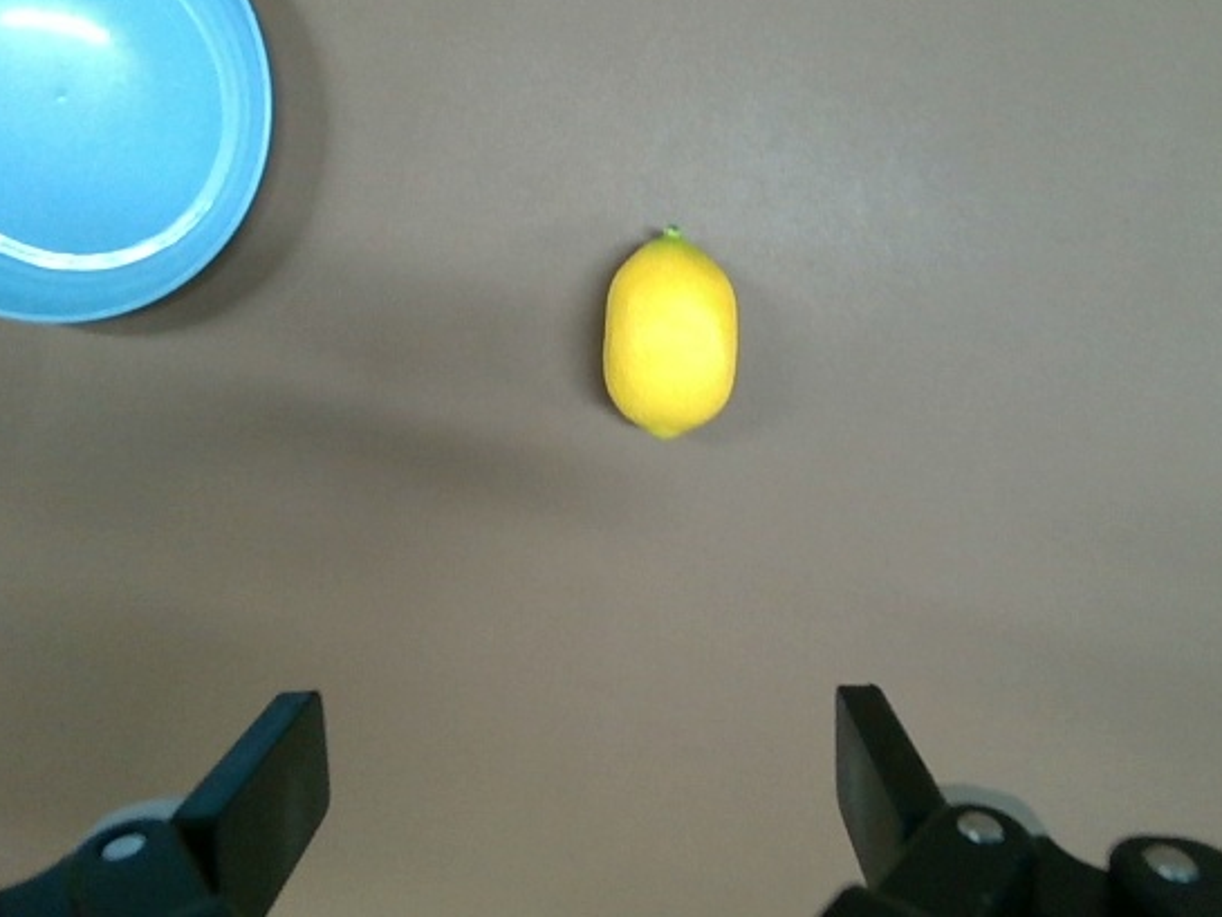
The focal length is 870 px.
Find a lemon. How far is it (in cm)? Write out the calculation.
Pixel: (671, 312)
Opposite edges: (670, 227), (670, 436)
Span in the image = 436 - 227 = 209 px
Actual span ≈ 9.3 cm
Depth = focal length * actual span / span in the image = 870 * 9.3 / 209 = 38.7 cm
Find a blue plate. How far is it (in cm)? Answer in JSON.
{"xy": [93, 70], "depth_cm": 38.1}
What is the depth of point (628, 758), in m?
0.458
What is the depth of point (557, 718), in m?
0.452
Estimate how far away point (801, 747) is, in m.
0.462
